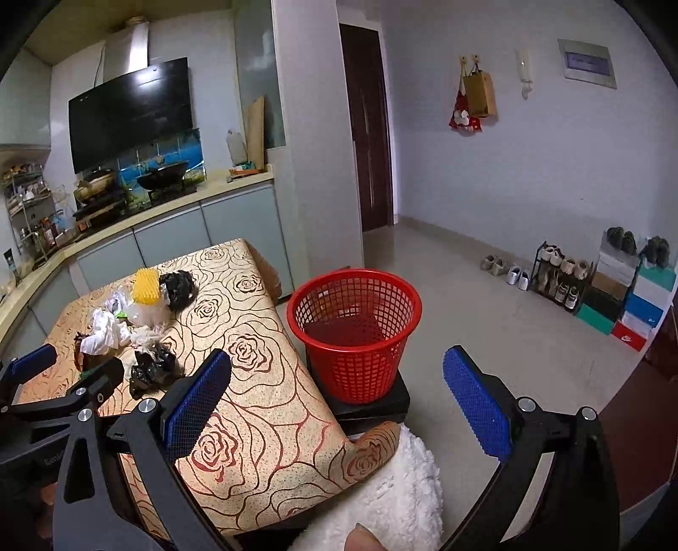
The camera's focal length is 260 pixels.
> So how far away from us is the white fluffy cushion at (390,499) in this picture? Answer in inches. Just the number.
7.9
> Let me know the depth of the spot at (386,176). Answer in inches. Just the number.
92.3
> By what amount is the spot at (494,154) deeper than the spot at (319,499)? Answer in inches. Just the number.
50.4
> How far off is the spot at (359,112) from whoever took this picture? Answer in inches. Just the number.
76.4
> Is the spot at (462,426) nearer than 60 in to the camera or not?
yes
> Can you tell how far the spot at (439,411) is from the camera? Answer in inches. Just the number.
33.8
> How far into the scene is the spot at (195,97), counting from the camera? Answer in inches. Just the number.
47.2
> Estimate, in the real 3D scene, the distance from the white fluffy cushion at (390,499) to the spot at (319,499). Answer in inches. Just the number.
3.3
